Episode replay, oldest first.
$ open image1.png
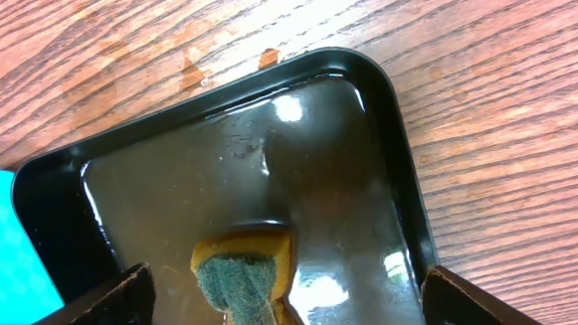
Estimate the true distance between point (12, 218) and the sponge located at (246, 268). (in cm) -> About 16.9 cm.
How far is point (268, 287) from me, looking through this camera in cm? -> About 16.1 cm.
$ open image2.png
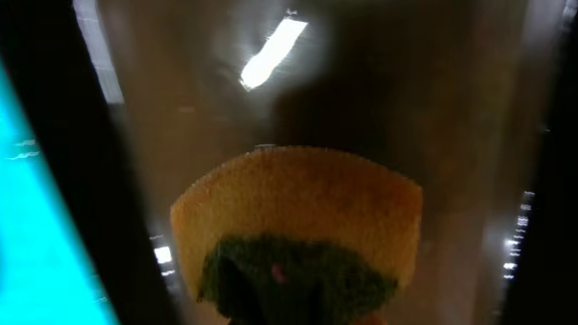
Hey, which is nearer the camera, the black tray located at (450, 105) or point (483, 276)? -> The black tray located at (450, 105).
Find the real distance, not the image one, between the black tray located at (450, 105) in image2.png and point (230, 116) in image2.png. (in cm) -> About 8.6 cm.
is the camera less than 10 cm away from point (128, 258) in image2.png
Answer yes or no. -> No.
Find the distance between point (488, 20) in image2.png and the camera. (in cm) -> About 10.9 cm.
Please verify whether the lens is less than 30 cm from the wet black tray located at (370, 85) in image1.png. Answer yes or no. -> Yes.
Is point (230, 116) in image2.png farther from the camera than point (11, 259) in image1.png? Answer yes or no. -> No.
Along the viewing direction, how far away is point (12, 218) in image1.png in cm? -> About 20.8 cm.
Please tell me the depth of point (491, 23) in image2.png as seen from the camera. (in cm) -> About 11.0 cm.
